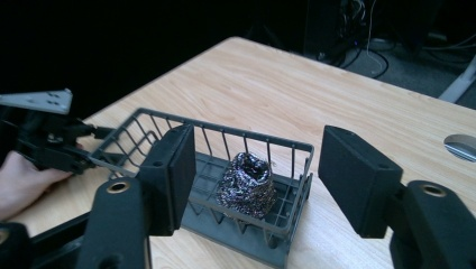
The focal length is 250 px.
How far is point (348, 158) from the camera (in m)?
0.08
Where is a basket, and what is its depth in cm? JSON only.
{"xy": [258, 238], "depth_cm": 26.3}
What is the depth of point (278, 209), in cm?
29.0
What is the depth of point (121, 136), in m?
0.45
